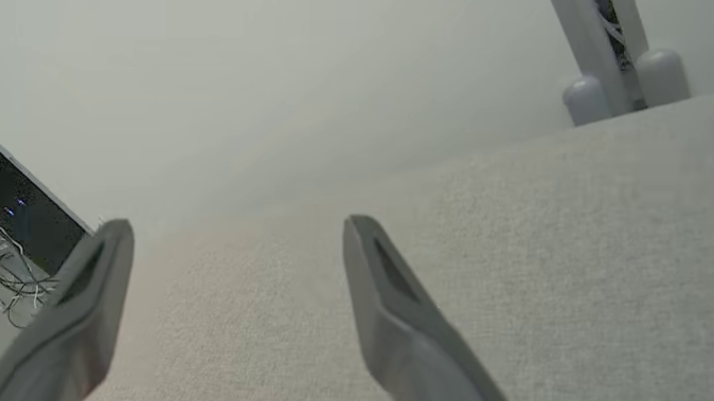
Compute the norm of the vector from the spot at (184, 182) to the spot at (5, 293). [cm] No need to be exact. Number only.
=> 108
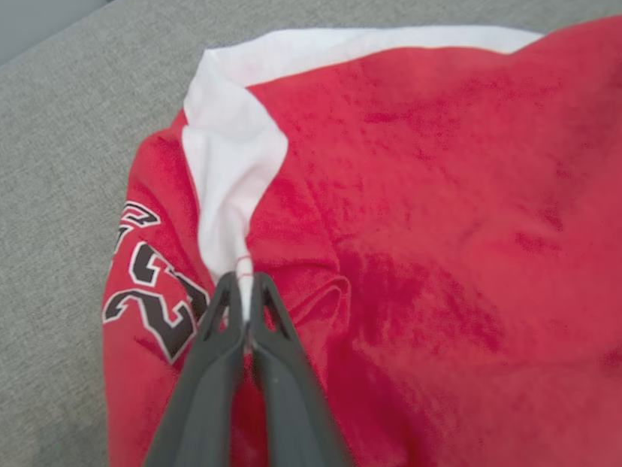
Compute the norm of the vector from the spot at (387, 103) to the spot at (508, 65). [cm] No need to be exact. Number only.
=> 4
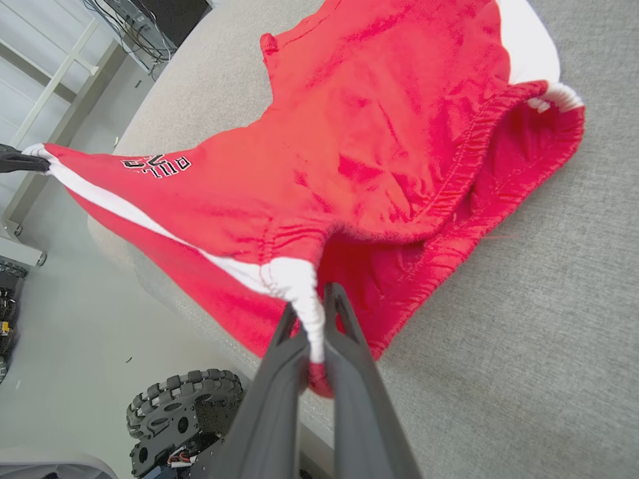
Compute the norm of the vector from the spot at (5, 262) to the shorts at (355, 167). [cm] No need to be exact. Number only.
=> 199
